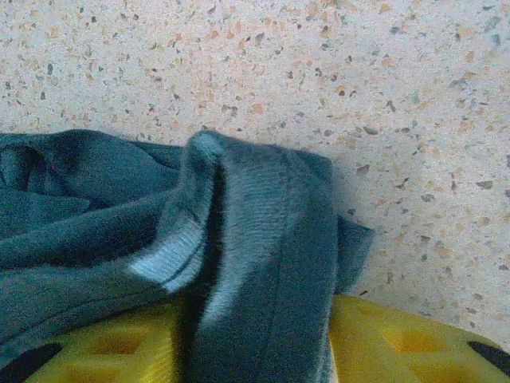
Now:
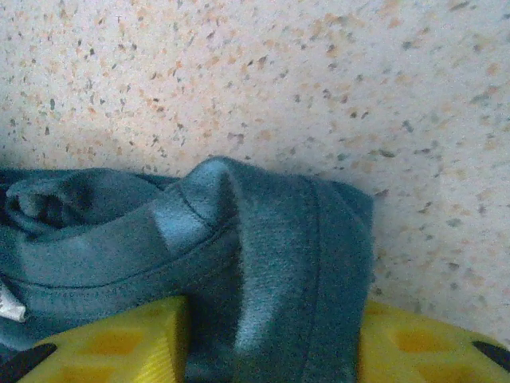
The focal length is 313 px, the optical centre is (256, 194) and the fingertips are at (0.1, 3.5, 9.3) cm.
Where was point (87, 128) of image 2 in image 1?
[83, 95]
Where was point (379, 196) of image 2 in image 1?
[361, 171]
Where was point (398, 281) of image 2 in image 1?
[373, 252]
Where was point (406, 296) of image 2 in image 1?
[381, 266]
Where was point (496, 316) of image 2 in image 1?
[460, 286]
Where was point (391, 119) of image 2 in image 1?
[376, 98]
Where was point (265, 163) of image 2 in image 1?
[256, 135]
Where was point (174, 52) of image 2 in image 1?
[175, 24]
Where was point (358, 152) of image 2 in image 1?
[344, 128]
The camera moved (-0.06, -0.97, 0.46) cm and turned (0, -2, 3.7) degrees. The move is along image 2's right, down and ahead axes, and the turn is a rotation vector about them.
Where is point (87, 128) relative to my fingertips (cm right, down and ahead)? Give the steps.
Match in image 1: (83, 95)
Lens distortion: small
Corrected for the turn = (83, 95) rotated by (0, 2, -3.7) degrees = (91, 108)
Shift in y = 108 - 128 = -20 px
Pixels from centre = 108 - 194 = -86 px
Depth = (focal length × move down - pixels from centre × move ahead) / shift = (313 × (-0.97) - (-86) × 0.46) / (-20) = (-303.61 - (-39.56)) / (-20) = -264.05 / (-20) = 13.2 cm
Right of the camera = (x - centre x) × depth / focal length = (87 - 256) × 13.2 / 313 = -7.1 cm
Down from the camera = (y - centre y) × depth / focal length = (128 - 194) × 13.2 / 313 = -2.8 cm
From the fingertips = (right, down, depth) - fingertips = (-7.1, -2.8, 13.2) - (0.1, 3.5, 9.3) = (-7.2, -6.3, 3.9) cm
Between the fingers? no
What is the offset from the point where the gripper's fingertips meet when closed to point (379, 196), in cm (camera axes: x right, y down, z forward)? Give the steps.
Match in image 1: (361, 171)
Lens distortion: small
Corrected for the turn = (361, 171) rotated by (0, 2, -3.7) degrees = (372, 164)
Shift in y = 164 - 196 = -32 px
Pixels from centre = 164 - 194 = -30 px
Depth = (focal length × move down - pixels from centre × move ahead) / shift = (313 × (-0.97) - (-30) × 0.46) / (-32) = (-303.61 - (-13.8)) / (-32) = -289.81 / (-32) = 9.1 cm
Right of the camera = (x - centre x) × depth / focal length = (379 - 256) × 9.1 / 313 = 3.6 cm
Down from the camera = (y - centre y) × depth / focal length = (196 - 194) × 9.1 / 313 = 0.1 cm
From the fingertips = (right, down, depth) - fingertips = (3.6, 0.1, 9.1) - (0.1, 3.5, 9.3) = (3.5, -3.4, -0.2) cm
Between the fingers? no
